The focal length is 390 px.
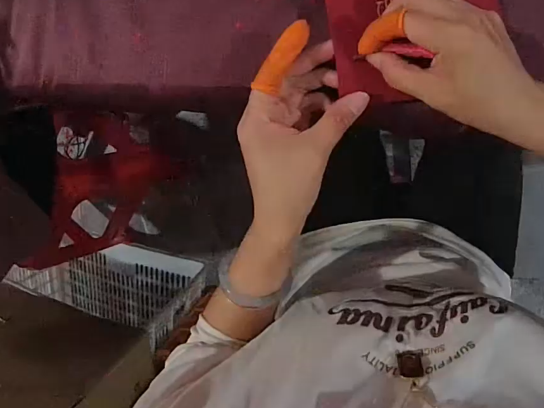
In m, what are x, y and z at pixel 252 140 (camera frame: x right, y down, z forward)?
(-0.013, -0.043, 0.263)

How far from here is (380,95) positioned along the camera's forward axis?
0.850 feet

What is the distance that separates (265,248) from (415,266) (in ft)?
0.613

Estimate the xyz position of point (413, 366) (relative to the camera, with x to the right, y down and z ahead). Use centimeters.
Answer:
(9.9, 11.7, 24.5)

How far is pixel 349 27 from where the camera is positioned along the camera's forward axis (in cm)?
25.2

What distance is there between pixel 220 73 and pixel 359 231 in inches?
11.46

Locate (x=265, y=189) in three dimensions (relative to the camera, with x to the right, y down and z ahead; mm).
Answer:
(-4, -10, 275)

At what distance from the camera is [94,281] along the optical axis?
1.299 metres

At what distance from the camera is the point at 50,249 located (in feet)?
2.555

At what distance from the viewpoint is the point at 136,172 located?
1.172m

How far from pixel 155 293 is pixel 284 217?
1.084 meters

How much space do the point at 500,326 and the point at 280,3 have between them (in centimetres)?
29.9

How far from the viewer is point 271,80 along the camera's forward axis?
252 mm

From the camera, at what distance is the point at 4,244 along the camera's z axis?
665 mm

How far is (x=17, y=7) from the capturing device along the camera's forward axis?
327mm

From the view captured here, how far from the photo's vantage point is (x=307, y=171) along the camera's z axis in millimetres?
265
